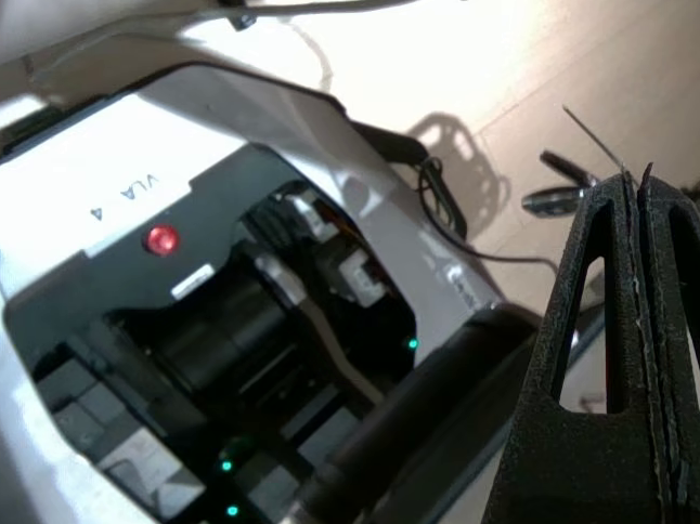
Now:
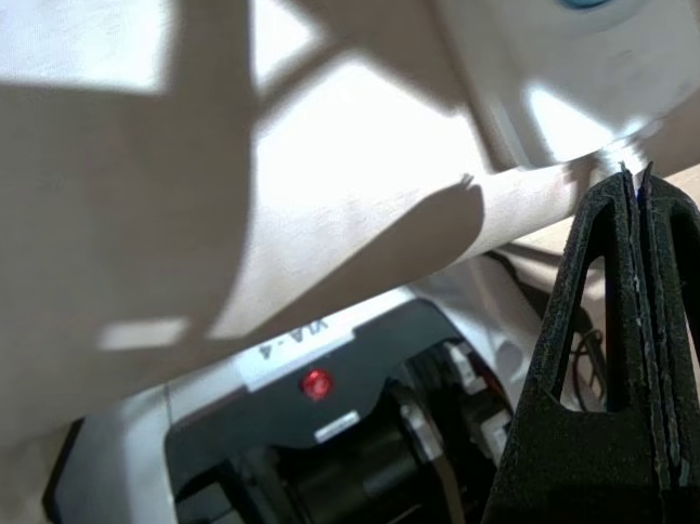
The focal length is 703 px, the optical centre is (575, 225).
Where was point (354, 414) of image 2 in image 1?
[208, 267]
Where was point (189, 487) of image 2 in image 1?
[44, 365]
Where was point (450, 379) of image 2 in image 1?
[298, 233]
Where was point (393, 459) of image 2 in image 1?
[259, 310]
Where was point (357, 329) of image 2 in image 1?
[192, 181]
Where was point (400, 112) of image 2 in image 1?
out of view
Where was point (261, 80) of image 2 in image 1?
out of view
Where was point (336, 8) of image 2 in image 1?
out of view
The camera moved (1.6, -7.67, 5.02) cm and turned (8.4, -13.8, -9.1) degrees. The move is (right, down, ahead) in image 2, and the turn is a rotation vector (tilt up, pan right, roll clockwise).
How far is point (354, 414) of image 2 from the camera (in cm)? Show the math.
Same point in image 1: (208, 267)
Lens distortion: small
Without the rotation = (208, 267) rotated by (-8.4, 13.8, 9.1) degrees = (389, 322)
Parallax in y = 322 - 414 = -92 px
Pixels from centre = 322 - 225 = 97 px
Depth = (focal length · move down - pixels from centre · move ahead) / parallax = (703 · (-7.67) - 97 · 5.02) / (-92) = (-5392.01 - 486.94) / (-92) = -5878.95 / (-92) = 63.9 cm
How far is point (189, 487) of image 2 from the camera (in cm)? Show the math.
Same point in image 1: (44, 365)
Lens distortion: too large to triangulate
Depth ≈ 58.2 cm
